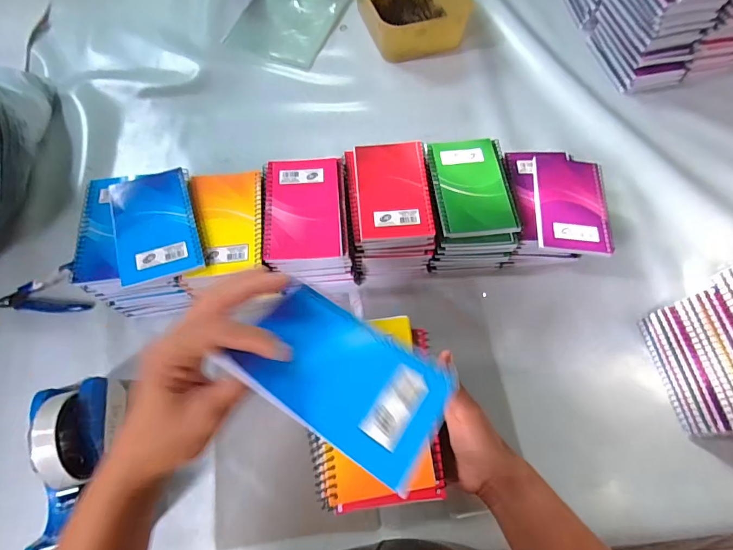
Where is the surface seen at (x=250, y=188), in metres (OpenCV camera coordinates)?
(-0.132, -0.098, 0.466)

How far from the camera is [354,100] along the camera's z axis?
661 millimetres

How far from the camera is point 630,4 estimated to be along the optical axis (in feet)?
2.010

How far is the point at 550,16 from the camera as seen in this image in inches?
28.77

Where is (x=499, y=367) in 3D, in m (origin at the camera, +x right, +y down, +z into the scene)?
(0.155, 0.108, 0.480)

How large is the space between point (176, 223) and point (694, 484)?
1.999 feet

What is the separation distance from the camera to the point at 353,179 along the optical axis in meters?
0.480

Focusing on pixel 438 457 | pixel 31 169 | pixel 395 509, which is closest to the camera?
pixel 438 457

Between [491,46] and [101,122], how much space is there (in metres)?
0.645

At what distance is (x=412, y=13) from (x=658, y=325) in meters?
0.635

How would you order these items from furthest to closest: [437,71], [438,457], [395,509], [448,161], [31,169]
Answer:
[437,71] → [31,169] → [448,161] → [395,509] → [438,457]

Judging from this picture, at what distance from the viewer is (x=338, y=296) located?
52.8cm

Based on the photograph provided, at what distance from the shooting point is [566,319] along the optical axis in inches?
19.85

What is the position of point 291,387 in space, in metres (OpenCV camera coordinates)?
(-0.045, 0.067, 0.246)

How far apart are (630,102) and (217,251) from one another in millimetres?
670

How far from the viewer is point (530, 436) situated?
0.451m

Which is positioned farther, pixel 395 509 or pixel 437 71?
pixel 437 71

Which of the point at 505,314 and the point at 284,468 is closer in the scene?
the point at 284,468

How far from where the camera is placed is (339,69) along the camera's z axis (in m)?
0.689

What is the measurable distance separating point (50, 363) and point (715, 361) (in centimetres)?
75.0

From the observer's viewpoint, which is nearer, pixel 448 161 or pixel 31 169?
pixel 448 161

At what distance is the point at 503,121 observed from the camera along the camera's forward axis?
2.106 ft

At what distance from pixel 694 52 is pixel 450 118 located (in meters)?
0.385
